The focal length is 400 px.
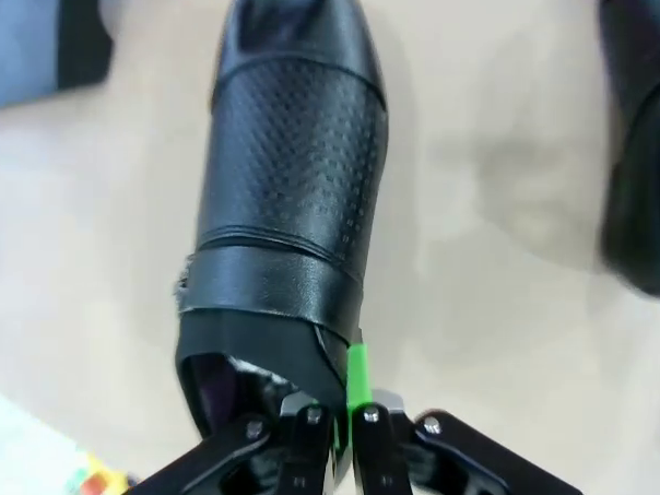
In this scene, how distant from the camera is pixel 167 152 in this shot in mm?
282

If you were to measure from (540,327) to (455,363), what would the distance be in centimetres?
6.5

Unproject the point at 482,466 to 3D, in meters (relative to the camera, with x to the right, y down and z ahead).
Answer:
(0.035, 0.051, 0.078)

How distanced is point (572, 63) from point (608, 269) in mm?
143

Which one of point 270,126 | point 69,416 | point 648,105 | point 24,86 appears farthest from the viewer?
point 69,416

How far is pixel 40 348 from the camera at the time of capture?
355 mm

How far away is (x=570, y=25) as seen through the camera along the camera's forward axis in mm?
207

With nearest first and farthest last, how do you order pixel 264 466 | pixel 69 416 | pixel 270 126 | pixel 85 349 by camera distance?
pixel 264 466 → pixel 270 126 → pixel 85 349 → pixel 69 416

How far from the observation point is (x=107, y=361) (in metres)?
0.330

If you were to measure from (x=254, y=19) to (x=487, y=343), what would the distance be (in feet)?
0.780

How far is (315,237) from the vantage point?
124 millimetres

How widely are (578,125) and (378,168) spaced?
6.77 inches

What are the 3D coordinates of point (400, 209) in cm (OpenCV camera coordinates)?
(4.5, -2.5, 25.2)

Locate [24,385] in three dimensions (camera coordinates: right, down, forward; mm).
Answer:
(-394, 173, 379)

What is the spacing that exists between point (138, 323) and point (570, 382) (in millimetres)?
352

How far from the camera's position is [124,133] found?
11.38 inches

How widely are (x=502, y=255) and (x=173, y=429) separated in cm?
31.9

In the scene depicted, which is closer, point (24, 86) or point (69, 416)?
point (24, 86)

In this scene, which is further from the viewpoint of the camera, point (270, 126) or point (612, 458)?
point (612, 458)

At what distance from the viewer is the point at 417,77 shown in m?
0.237

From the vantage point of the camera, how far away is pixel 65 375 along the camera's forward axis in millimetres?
351

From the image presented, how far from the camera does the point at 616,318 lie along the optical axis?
228mm
